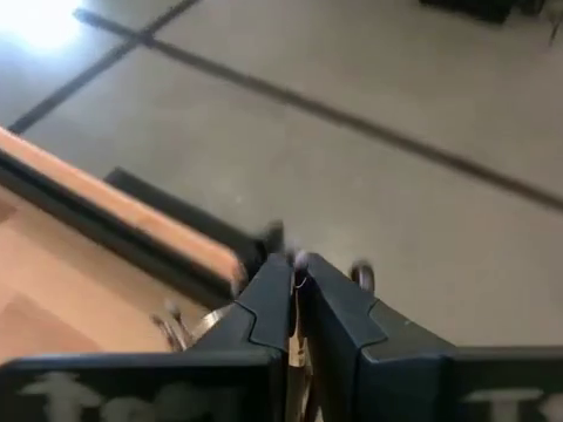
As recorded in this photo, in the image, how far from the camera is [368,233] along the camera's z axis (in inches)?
50.13

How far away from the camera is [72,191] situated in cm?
27.1

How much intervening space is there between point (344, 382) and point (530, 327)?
131.2cm

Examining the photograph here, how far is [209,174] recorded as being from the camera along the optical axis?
1373 millimetres

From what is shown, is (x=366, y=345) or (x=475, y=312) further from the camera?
(x=475, y=312)

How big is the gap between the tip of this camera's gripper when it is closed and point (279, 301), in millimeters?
35

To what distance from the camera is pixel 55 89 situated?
5.233 ft

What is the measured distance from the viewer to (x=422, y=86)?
5.600 ft

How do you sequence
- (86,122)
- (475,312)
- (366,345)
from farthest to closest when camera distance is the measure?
(86,122) > (475,312) > (366,345)

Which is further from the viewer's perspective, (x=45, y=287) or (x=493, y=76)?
(x=493, y=76)

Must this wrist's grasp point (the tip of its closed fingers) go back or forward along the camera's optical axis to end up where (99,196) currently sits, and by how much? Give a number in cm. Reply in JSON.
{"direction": "forward", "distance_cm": 16.4}

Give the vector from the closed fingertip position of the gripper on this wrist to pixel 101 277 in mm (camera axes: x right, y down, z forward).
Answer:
(-123, 25, 133)

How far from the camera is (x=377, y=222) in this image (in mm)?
1302

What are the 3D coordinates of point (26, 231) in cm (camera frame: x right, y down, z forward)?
(-18.4, 1.5, 26.6)

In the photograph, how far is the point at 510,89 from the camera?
1.72 metres

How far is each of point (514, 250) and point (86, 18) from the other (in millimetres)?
2210

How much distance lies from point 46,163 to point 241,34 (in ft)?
5.85

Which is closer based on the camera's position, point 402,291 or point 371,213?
point 402,291

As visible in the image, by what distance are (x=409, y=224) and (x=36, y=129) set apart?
145.9 centimetres

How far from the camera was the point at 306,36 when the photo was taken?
74.14 inches

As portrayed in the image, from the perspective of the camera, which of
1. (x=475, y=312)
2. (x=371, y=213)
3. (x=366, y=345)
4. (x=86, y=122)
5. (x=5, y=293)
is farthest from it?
(x=86, y=122)

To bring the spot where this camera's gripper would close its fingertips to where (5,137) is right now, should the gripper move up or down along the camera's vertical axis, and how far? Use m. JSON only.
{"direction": "up", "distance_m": 0.079}

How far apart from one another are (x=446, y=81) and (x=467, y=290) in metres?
1.01

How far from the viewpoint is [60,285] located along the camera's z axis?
24.1 centimetres

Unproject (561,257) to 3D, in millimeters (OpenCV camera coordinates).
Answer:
(906, 150, 1264)

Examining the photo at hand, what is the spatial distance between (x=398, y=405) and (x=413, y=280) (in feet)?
4.00

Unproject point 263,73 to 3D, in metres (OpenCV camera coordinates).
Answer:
(-0.083, -0.621, 1.712)
